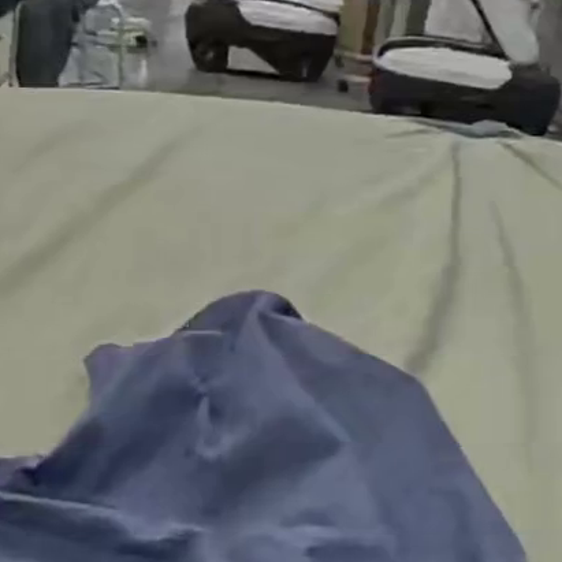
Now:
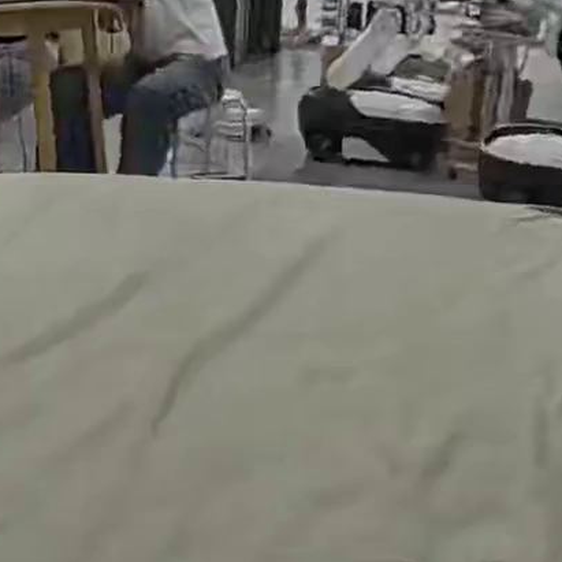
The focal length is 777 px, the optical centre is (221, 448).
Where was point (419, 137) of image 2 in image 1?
[309, 48]
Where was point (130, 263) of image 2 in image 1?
out of view
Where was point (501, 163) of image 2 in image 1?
[393, 76]
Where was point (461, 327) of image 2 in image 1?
[308, 258]
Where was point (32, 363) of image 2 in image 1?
out of view
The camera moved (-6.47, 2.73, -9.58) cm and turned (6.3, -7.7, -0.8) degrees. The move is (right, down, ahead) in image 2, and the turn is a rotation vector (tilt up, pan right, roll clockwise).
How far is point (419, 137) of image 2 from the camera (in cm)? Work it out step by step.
Match in image 1: (309, 48)
Lens distortion: too large to triangulate
Depth: about 339.4 cm
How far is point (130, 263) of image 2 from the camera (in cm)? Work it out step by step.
Match in image 1: out of view, so can't triangulate
Depth: about 71.9 cm
